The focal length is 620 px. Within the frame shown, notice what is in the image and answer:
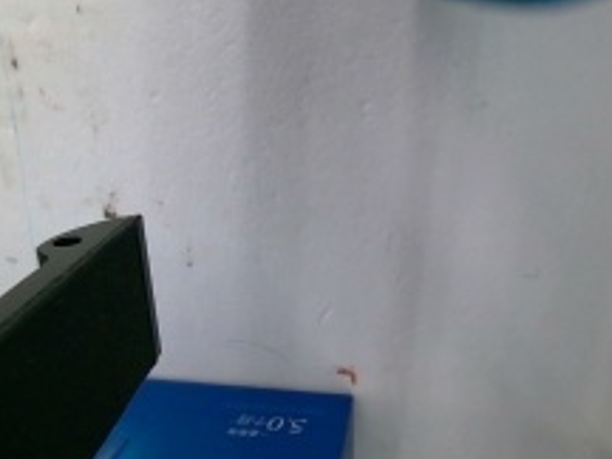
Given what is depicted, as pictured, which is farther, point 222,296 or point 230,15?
point 222,296

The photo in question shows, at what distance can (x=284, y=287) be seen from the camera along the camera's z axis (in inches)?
11.63

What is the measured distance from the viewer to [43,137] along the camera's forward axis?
0.294 metres

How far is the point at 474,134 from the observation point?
257 mm

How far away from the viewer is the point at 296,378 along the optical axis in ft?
1.016

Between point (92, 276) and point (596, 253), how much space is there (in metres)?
0.237

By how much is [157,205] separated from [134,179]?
0.049 feet

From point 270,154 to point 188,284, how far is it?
7.7 cm

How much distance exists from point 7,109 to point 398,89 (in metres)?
0.174

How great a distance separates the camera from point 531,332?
279mm

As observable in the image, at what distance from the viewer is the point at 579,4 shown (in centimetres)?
23.3

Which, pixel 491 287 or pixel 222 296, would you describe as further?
pixel 222 296

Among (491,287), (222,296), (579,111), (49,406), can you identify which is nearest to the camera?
(49,406)

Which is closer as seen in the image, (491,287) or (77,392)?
(77,392)

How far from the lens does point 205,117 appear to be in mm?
277

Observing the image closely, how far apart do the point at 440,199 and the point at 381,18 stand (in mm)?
81

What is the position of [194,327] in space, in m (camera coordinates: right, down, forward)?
(-0.053, 0.048, 0.310)

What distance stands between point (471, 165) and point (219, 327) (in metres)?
0.144

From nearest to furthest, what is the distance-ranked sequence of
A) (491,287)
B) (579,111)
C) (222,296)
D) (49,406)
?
1. (49,406)
2. (579,111)
3. (491,287)
4. (222,296)

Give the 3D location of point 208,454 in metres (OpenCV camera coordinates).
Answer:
(-0.040, 0.095, 0.267)

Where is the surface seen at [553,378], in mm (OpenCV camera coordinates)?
(120, 72, 284)

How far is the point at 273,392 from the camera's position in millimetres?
308

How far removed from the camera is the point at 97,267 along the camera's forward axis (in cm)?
8.7
